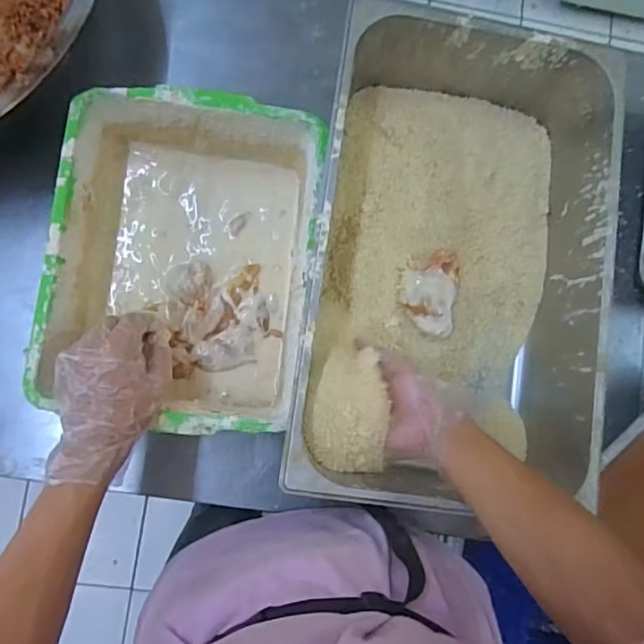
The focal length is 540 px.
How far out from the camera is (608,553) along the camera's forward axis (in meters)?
0.390

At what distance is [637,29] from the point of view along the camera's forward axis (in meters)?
1.870

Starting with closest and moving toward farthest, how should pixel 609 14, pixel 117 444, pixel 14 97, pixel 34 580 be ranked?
pixel 34 580 → pixel 117 444 → pixel 14 97 → pixel 609 14

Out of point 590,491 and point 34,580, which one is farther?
point 590,491

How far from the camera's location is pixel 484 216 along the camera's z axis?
0.701 metres

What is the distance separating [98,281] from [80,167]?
13.0 cm

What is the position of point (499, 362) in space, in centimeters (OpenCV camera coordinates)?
(23.1, 5.3, 70.2)

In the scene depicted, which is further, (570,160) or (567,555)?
(570,160)

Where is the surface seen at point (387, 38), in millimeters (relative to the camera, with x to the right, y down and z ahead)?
(76, -325, 621)

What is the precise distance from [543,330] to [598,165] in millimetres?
201

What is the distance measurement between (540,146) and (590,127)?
0.264ft

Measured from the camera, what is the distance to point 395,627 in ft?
1.241

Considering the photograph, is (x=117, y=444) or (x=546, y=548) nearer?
(x=546, y=548)

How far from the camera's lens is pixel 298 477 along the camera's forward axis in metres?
0.517

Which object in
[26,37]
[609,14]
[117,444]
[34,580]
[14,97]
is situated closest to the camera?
[34,580]

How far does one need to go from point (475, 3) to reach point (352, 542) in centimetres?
192.9

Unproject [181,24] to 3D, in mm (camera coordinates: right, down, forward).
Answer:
(-187, -394, 717)

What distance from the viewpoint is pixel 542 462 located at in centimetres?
63.9

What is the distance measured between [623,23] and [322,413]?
2.052 m

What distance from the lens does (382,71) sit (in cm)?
67.1

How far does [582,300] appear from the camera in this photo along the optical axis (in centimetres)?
60.6

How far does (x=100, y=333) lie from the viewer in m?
0.505

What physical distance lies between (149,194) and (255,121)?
0.527 ft
